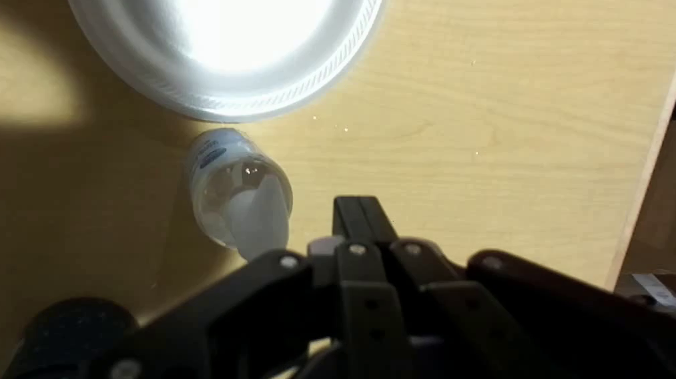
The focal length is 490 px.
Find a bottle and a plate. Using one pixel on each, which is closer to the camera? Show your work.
Bottle: at (217, 150), depth ≈ 29.8 cm
Plate: at (229, 106), depth ≈ 34.5 cm
Comparison: 29.8 < 34.5
Answer: bottle
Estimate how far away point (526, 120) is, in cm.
42.5
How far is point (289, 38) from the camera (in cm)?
35.3
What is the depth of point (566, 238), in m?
0.471
